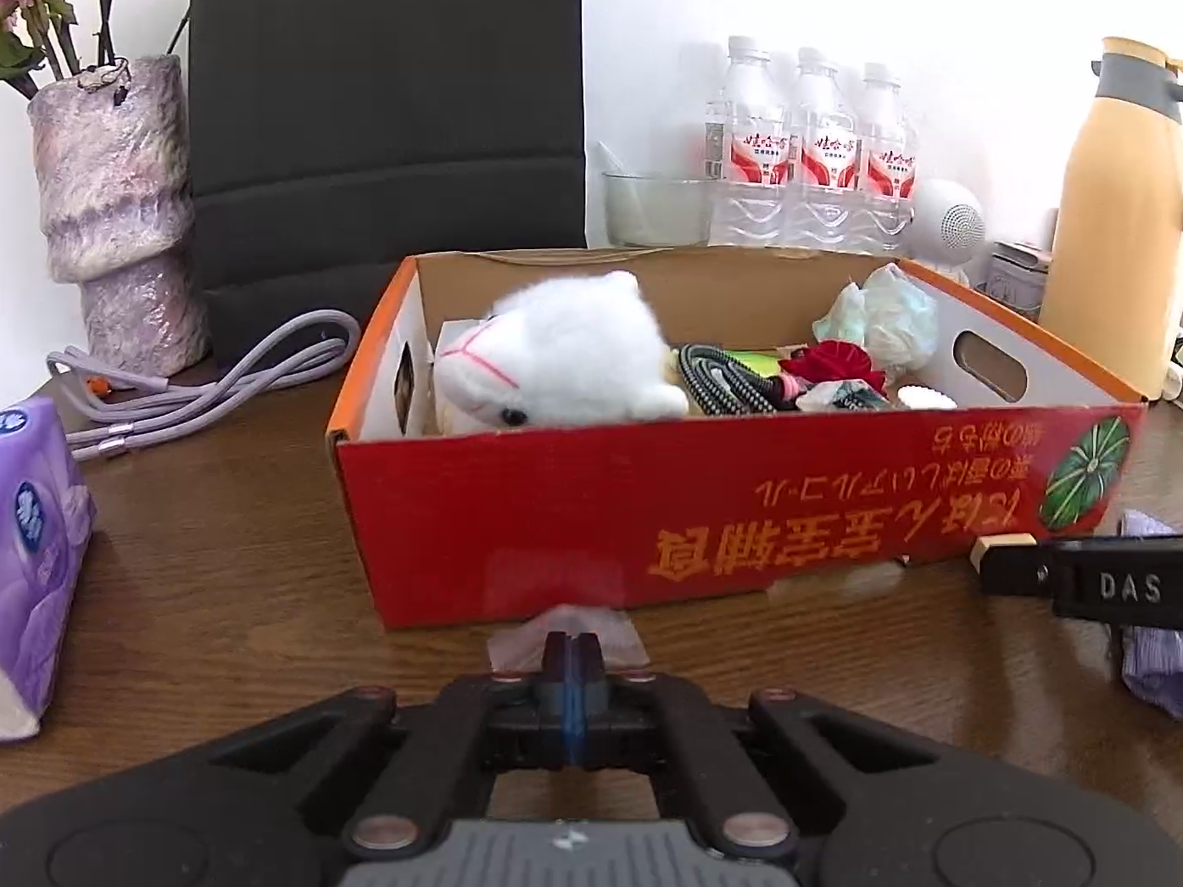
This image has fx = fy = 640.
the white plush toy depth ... 0.152 meters
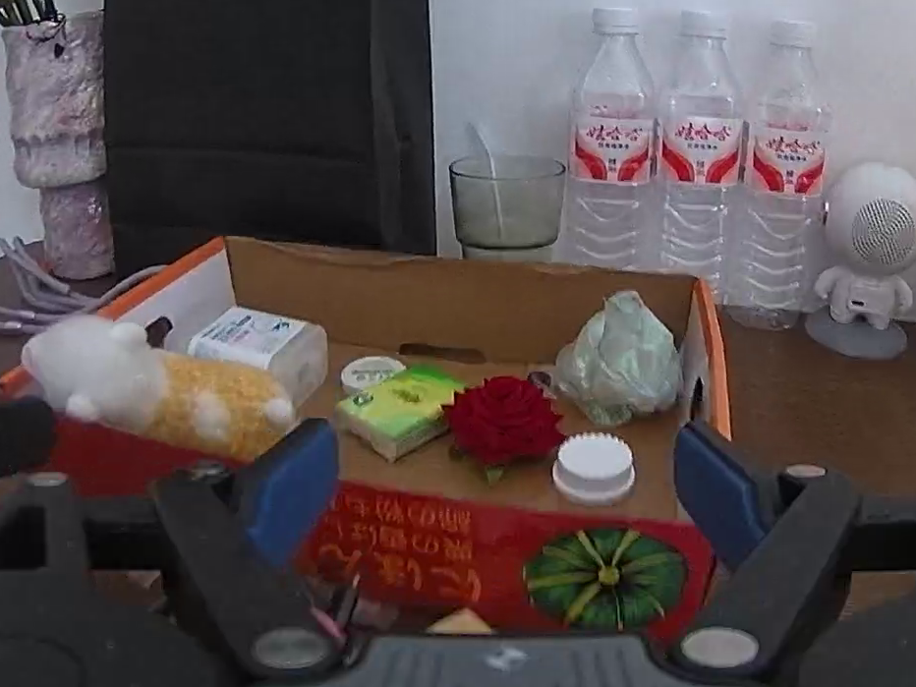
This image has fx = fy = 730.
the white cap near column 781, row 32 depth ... 0.462 meters
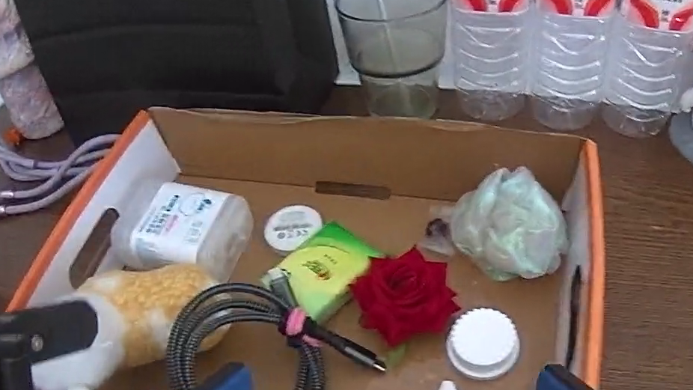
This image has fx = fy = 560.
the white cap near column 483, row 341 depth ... 0.304 meters
